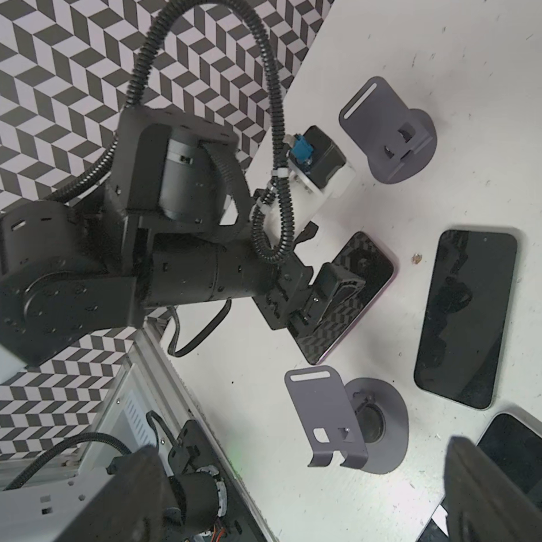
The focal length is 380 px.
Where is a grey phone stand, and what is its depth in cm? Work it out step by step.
Position in the image: (371, 414)
Opposite edges: (297, 413), (407, 426)
Apparent size = √((407 - 297)² + (426 - 413)²) = 111 px
Actual size ≈ 11.0 cm
Depth = focal length · actual size / apparent size = 380 · 11.0 / 111 = 37.7 cm
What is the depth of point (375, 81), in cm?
37.2
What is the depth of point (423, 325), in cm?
37.4
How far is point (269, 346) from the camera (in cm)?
49.3
